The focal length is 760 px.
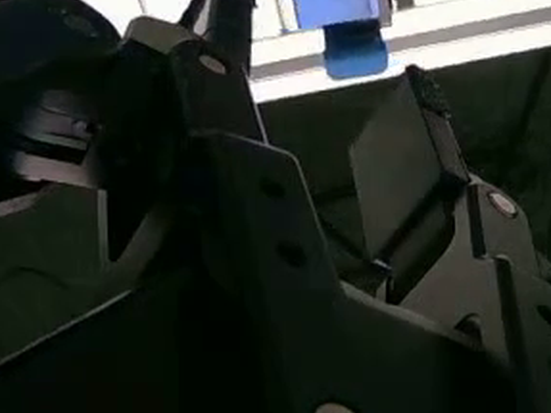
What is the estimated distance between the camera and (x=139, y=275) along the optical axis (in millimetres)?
96

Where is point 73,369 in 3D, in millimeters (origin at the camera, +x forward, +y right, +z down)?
(71, -18, 15)

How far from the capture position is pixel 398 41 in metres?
0.374

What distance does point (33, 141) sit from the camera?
4.12 inches

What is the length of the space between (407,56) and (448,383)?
307mm

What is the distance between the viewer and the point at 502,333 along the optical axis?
0.304 ft

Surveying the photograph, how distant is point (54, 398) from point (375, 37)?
5.60 inches

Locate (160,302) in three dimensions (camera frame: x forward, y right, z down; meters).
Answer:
(0.082, -0.012, 0.010)

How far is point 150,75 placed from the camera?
114mm

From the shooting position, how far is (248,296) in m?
0.078

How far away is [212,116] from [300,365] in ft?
0.145

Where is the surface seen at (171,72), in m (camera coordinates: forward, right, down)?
(0.111, -0.015, -0.020)

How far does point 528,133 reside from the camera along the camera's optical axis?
57.05 inches

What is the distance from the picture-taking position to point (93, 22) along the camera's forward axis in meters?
0.108

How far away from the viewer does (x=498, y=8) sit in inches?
14.21
